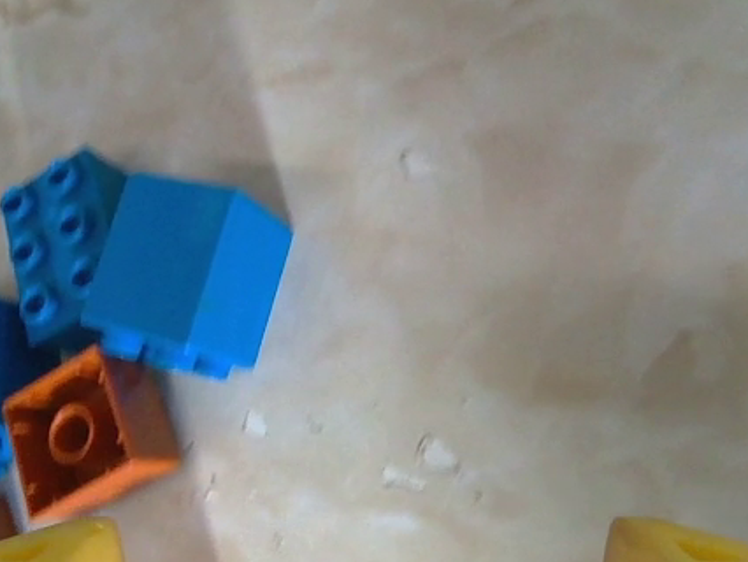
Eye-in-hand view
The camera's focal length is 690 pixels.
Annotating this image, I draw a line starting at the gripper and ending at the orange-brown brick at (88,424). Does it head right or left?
left
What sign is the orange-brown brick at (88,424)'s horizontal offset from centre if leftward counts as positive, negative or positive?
positive
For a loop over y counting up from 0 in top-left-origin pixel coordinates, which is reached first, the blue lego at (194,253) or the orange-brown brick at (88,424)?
the blue lego
